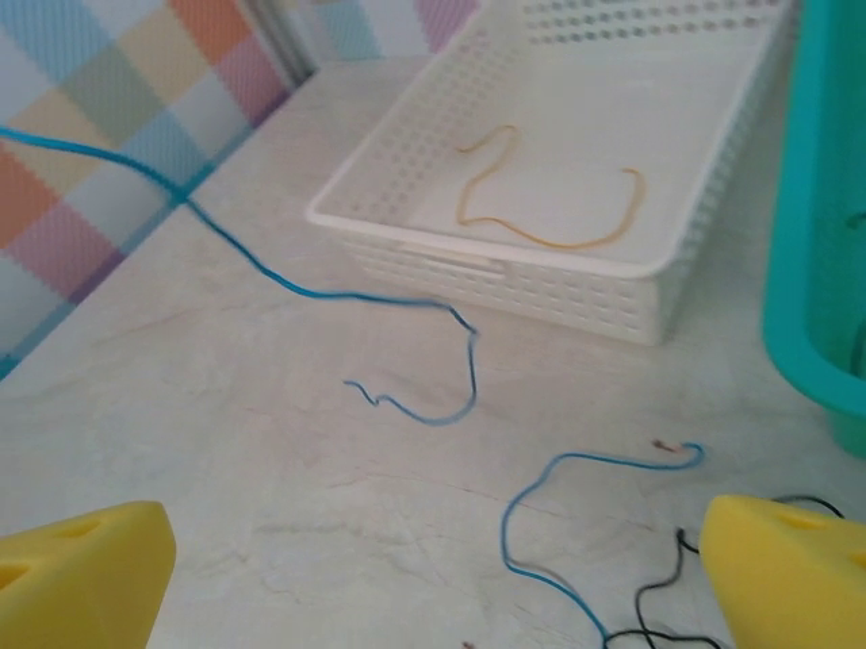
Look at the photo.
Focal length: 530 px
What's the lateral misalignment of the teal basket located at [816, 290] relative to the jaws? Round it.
14 centimetres right.
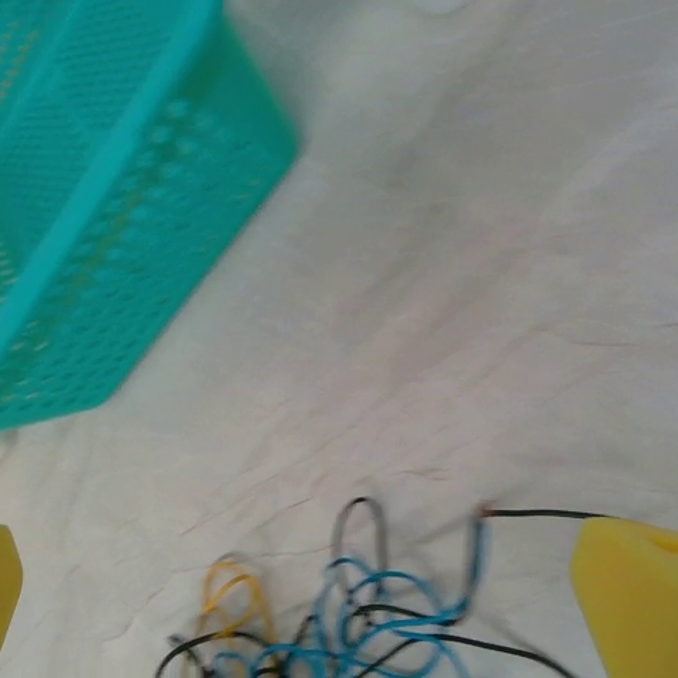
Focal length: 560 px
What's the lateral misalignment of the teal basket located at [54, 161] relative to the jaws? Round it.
17 centimetres left.
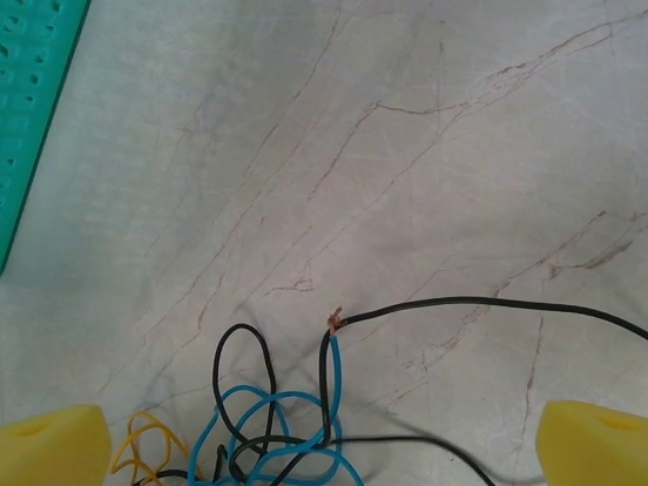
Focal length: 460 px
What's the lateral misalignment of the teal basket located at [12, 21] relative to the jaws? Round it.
11 centimetres left.
